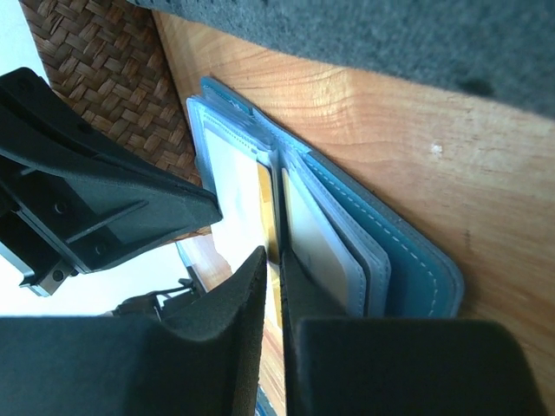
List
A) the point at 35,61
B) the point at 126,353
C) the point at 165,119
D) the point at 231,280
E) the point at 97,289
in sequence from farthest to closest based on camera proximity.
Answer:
the point at 97,289 > the point at 35,61 > the point at 165,119 > the point at 231,280 > the point at 126,353

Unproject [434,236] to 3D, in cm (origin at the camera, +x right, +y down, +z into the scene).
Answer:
(3.2, 0.6, 7.6)

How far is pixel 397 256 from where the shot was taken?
85 millimetres

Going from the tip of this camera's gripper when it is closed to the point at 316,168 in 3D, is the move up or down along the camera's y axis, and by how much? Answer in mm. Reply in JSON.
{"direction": "up", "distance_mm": 30}

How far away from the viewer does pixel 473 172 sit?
2.44 inches

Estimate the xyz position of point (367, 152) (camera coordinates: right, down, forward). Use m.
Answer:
(0.021, -0.013, 0.088)

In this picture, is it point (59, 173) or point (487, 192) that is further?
point (59, 173)

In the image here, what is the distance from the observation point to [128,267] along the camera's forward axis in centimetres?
89.1

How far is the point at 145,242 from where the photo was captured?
0.636 ft

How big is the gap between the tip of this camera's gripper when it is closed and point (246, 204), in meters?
0.025

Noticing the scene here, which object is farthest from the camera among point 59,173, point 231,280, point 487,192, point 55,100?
point 55,100

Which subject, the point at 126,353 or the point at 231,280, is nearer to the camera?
the point at 126,353

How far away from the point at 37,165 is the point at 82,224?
3.7 centimetres

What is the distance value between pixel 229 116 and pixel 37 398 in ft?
0.437

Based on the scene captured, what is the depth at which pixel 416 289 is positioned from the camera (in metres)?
0.082

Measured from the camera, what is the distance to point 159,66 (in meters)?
0.270

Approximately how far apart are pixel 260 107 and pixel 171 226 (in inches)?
3.27

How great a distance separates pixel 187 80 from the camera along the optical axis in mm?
235

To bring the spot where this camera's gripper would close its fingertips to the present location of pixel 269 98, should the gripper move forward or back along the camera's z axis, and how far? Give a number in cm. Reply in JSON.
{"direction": "back", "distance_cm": 2.0}

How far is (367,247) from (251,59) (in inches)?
3.20

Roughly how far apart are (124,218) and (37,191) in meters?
0.042

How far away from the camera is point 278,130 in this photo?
127 millimetres

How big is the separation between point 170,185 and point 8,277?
31.73 inches

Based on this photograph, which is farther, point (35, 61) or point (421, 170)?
point (35, 61)

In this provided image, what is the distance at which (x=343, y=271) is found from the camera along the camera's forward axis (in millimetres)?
100

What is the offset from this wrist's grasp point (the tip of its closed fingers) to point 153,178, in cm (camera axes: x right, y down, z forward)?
(-5.9, -3.3, 3.5)

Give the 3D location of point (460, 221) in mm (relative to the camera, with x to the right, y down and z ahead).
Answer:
(34, 2, 68)
